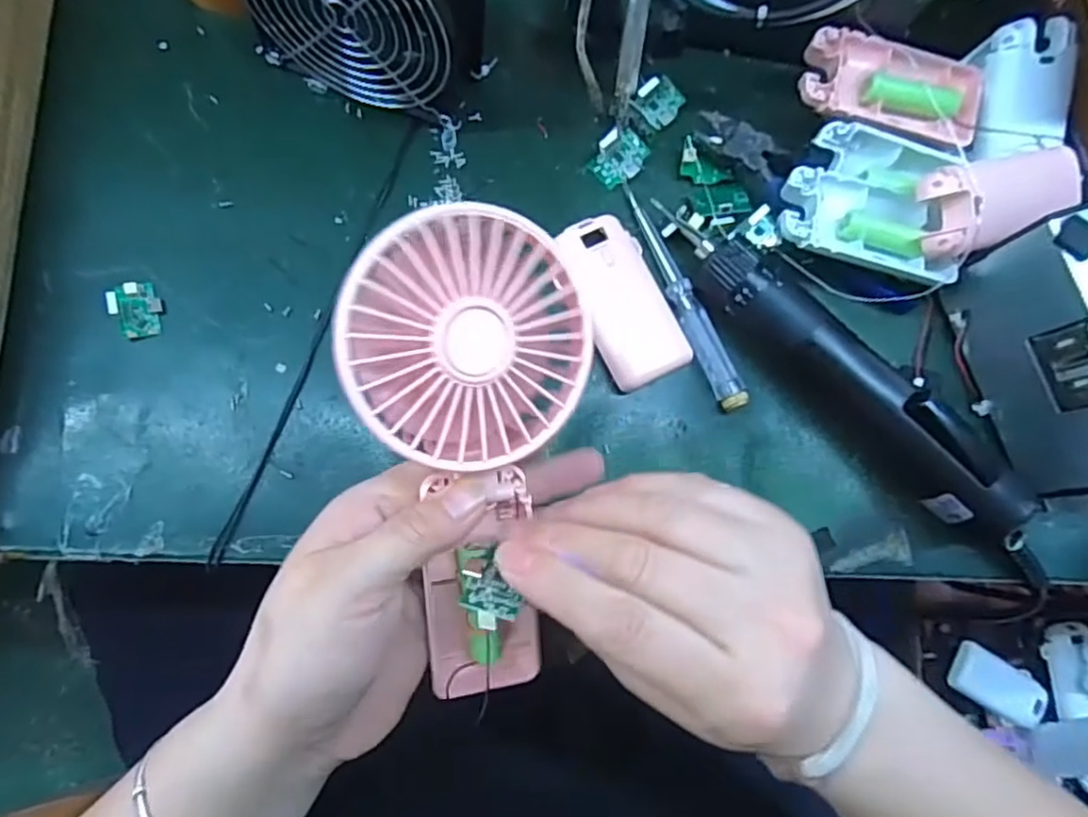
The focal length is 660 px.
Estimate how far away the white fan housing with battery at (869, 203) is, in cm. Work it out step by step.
Edge pixels: (779, 213), (960, 267)
Physical span parallel to the image plane: about 9.8 cm
Apparent span = sqrt((960 - 779)^2 + (267 - 213)^2) = 189 px
Distance from the camera = focal length * physical span / apparent span = 660 * 9.8 / 189 = 34.2 cm
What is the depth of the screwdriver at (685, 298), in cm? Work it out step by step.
Edge pixels: (625, 182), (737, 408)
Physical span parallel to the image plane: about 13.7 cm
Apparent span = sqrt((737 - 625)^2 + (408 - 182)^2) = 252 px
Distance from the camera = focal length * physical span / apparent span = 660 * 13.7 / 252 = 35.9 cm
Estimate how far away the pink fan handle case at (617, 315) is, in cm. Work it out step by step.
Edge pixels: (581, 220), (660, 378)
Physical span parallel to the image plane: about 9.4 cm
Apparent span = sqrt((660 - 581)^2 + (378 - 220)^2) = 177 px
Distance from the camera = focal length * physical span / apparent span = 660 * 9.4 / 177 = 35.1 cm
